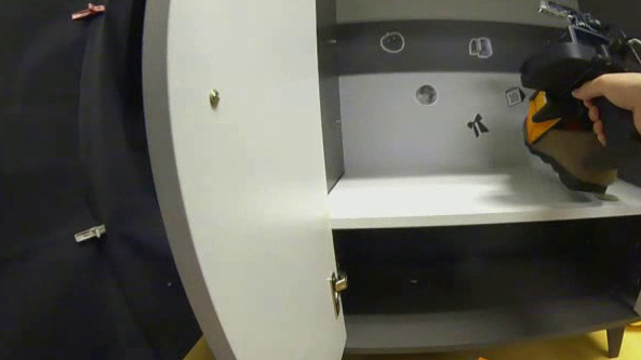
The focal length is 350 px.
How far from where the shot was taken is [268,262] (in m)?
0.223

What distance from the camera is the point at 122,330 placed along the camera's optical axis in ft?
2.801

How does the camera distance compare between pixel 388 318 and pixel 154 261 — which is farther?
pixel 154 261

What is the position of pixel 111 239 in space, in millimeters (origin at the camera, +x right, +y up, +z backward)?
(-629, -179, -877)

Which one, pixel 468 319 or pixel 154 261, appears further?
pixel 154 261

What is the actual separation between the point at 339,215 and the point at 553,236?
495 mm

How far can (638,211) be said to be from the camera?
1.007ft

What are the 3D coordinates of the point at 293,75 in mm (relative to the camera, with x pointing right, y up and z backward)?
(-26, 103, -288)

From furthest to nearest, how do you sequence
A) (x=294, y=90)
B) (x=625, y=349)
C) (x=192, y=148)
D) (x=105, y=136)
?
(x=105, y=136)
(x=625, y=349)
(x=294, y=90)
(x=192, y=148)

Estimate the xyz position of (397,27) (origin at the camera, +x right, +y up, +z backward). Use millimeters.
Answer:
(130, 329, -582)

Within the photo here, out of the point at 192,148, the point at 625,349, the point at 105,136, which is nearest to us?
the point at 192,148

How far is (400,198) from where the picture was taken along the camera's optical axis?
0.446 m

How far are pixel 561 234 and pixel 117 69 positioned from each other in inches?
50.07

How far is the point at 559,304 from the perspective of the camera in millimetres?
401

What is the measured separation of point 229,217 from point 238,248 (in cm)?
2.1

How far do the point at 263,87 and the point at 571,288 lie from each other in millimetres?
563

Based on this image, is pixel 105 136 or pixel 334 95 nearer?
pixel 334 95

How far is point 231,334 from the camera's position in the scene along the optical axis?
0.534 feet

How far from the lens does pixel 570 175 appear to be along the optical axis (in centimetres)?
34.9

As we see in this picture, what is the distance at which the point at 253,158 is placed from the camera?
211 millimetres

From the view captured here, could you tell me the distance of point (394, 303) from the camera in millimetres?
495

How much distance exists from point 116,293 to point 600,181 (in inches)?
46.41

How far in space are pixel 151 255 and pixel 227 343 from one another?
3.051 ft
